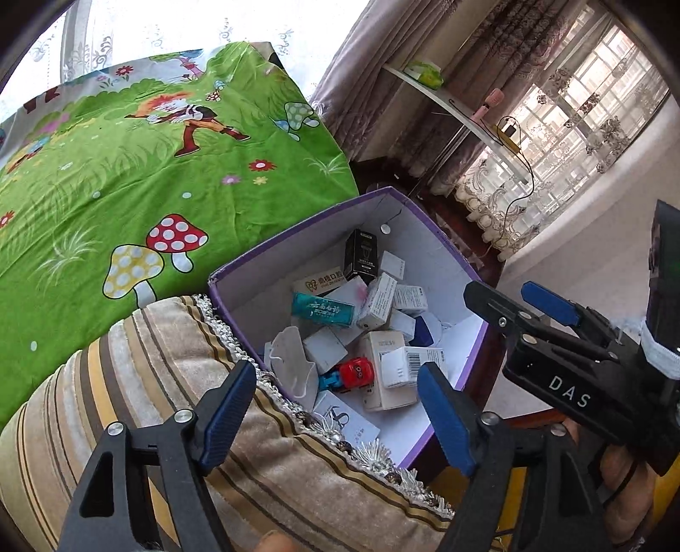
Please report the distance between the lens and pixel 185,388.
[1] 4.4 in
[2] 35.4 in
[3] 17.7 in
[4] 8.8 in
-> 1
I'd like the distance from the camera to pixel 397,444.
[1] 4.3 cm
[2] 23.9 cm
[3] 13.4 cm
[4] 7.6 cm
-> 2
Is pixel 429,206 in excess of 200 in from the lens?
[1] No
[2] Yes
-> 1
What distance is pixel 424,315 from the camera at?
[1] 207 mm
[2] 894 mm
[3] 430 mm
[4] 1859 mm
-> 3
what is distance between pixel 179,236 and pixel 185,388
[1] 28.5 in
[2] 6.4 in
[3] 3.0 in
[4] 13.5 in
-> 2
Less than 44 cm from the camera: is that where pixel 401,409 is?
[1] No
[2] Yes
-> 2
